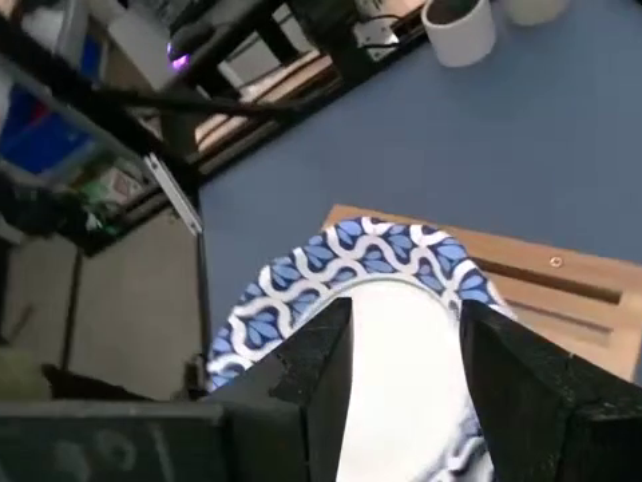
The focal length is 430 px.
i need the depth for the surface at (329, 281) Around 302 millimeters.
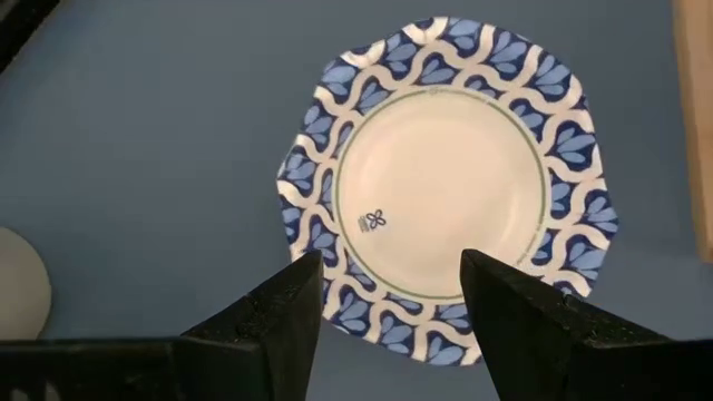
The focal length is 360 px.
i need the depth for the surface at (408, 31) Around 192 millimeters.
